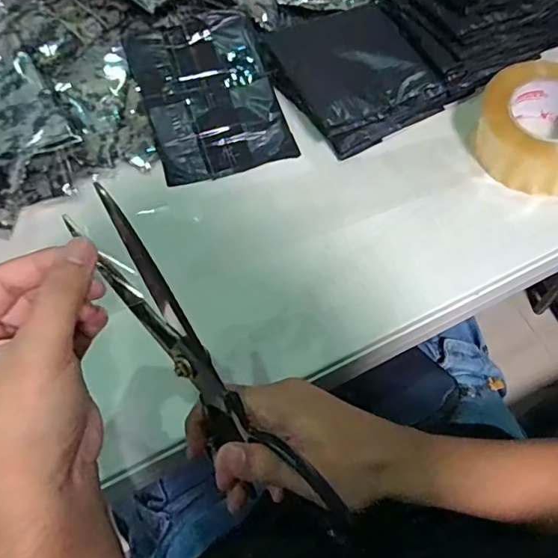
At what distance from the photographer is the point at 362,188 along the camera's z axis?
485mm

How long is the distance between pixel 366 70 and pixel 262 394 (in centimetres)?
33.9

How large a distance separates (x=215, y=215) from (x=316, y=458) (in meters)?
0.265

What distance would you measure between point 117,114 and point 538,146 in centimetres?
41.1

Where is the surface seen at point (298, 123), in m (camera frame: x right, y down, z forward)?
(0.024, -0.164, 0.534)

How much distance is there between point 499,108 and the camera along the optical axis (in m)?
0.441

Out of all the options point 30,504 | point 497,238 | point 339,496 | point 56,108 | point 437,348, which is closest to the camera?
point 30,504

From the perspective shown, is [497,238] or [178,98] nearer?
[497,238]

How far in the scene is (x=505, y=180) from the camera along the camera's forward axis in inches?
18.11

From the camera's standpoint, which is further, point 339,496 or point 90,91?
point 90,91

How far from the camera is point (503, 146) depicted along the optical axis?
0.445 m

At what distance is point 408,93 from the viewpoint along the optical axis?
0.491 meters

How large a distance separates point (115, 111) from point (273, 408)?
0.361 metres

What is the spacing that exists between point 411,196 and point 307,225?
0.344 ft

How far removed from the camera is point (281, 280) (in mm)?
456

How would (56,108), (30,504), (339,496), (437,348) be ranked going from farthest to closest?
(437,348) → (56,108) → (339,496) → (30,504)

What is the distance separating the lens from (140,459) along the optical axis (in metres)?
0.410

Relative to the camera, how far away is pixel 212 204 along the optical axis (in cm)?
50.0

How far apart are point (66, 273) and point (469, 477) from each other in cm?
27.8

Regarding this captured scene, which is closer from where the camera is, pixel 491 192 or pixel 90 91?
pixel 491 192

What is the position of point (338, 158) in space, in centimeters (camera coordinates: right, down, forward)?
(6.4, -12.2, 50.7)

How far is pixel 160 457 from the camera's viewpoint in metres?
0.410

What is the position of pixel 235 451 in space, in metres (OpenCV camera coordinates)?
(-0.020, 0.090, 0.277)
